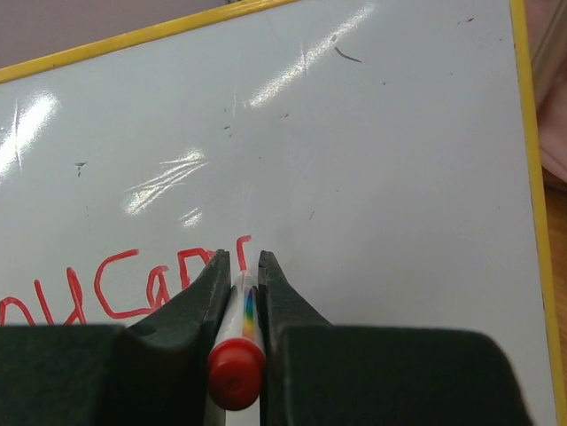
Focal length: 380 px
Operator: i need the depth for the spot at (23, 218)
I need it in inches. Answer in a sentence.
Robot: The camera sees the spot at (23, 218) at a depth of 7.0 inches.
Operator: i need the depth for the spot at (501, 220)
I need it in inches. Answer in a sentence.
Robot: The camera sees the spot at (501, 220) at a depth of 8.0 inches.
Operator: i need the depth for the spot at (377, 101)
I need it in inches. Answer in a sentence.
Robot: The camera sees the spot at (377, 101) at a depth of 7.3 inches.
